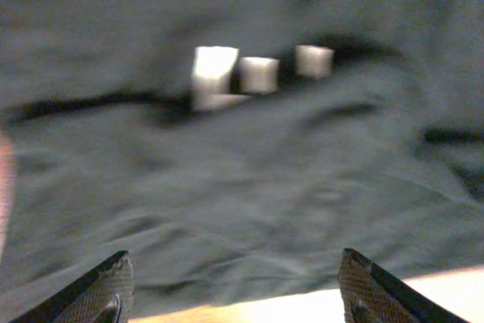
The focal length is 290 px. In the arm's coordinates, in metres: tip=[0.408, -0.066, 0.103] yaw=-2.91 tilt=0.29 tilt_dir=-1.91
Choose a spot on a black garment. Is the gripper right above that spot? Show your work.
Black garment: pixel (366, 161)
Where the gripper would land: (211, 175)
Offset right in the picture ≈ 0.119 m
Offset up in the picture ≈ 0.008 m
Picture right, in the arm's axes = (cos(yaw), sin(yaw)) = (cos(-2.91), sin(-2.91)) = (-0.973, -0.230)
Picture up, in the arm's axes = (-sin(yaw), cos(yaw)) = (0.230, -0.973)
Move = offset right × picture right + offset up × picture up = 0.119 × (-0.973, -0.230) + 0.008 × (0.230, -0.973) = (-0.114, -0.035) m
Target = tip + move = (0.408, -0.066) + (-0.114, -0.035) = (0.294, -0.101) m
Distance to move = √((-0.114)² + (-0.035)²) = 0.119 m
Lined up (within 0.02 m)? 0.119 ≥ 0.02, so no
